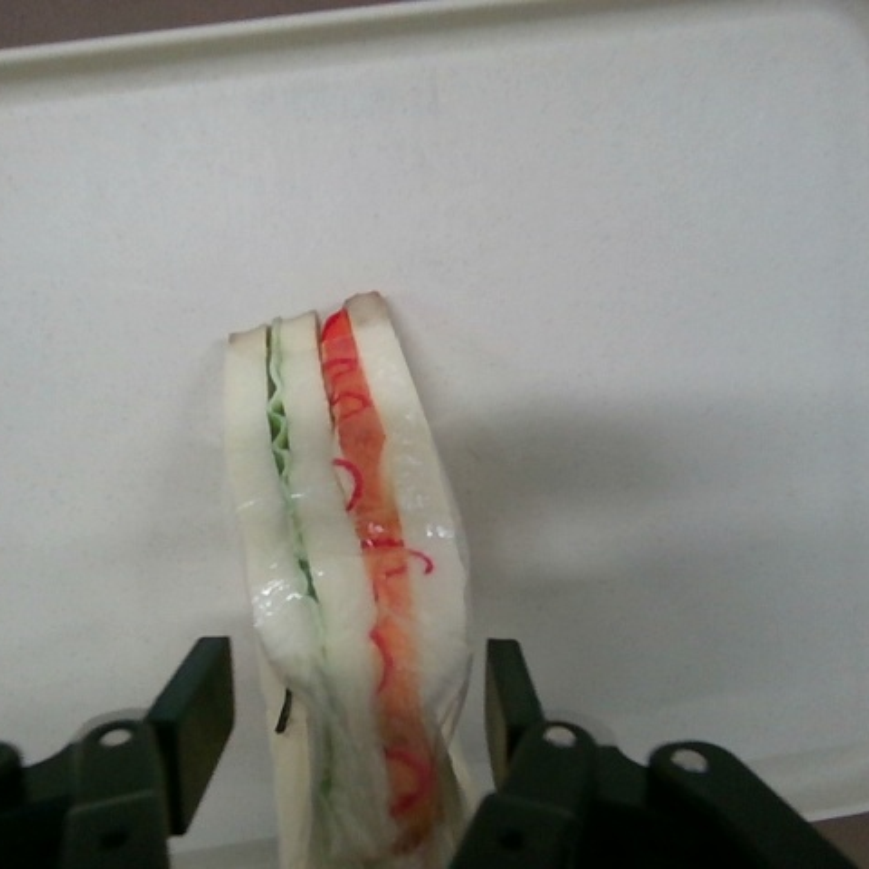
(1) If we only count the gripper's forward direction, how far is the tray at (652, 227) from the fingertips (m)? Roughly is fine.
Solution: 0.07 meters
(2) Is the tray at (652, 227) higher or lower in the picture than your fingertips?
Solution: Higher
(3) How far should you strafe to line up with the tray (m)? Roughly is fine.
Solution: Right by 0.08 meters
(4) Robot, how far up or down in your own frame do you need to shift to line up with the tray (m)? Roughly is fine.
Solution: Up by 0.11 meters
